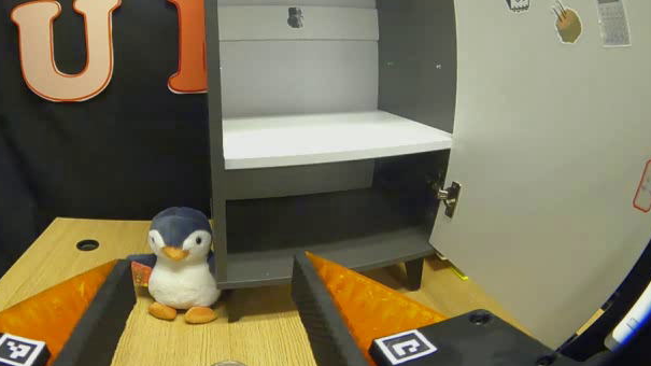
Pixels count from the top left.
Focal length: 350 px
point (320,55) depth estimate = 659 millimetres
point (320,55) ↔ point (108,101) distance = 533 millimetres
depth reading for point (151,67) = 695 millimetres
